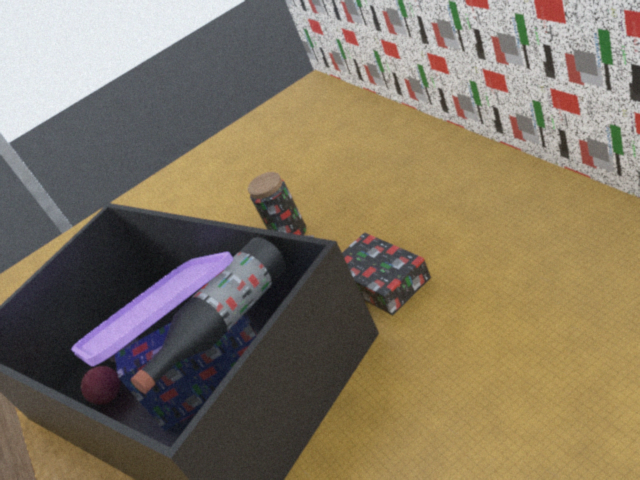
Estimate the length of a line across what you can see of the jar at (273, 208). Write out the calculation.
Actual size ≈ 7.4 cm
Endpoints: (260, 215), (292, 199)
Apparent size = √((292 − 260)² + (215 − 199)²) = 36 px
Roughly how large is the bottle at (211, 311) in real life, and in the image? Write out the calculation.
Actual size ≈ 30.5 cm
Endpoints: (136, 387), (276, 248)
Apparent size = √((276 − 136)² + (387 − 248)²) = 197 px
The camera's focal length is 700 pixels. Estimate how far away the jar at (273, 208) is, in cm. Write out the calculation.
Depth = focal length × actual size ÷ apparent size = 700 × 7.4 ÷ 36 = 143.9 cm
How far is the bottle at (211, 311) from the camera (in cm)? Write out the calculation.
Depth = focal length × actual size ÷ apparent size = 700 × 30.5 ÷ 197 = 108.4 cm
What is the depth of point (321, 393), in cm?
109.4
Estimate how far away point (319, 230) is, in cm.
148.6
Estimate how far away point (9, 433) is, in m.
1.595
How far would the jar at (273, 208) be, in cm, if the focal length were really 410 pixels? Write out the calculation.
Depth = focal length × actual size ÷ apparent size = 410 × 7.4 ÷ 36 = 84.3 cm
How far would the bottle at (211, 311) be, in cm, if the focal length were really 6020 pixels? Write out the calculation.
Depth = focal length × actual size ÷ apparent size = 6020 × 30.5 ÷ 197 = 932.0 cm
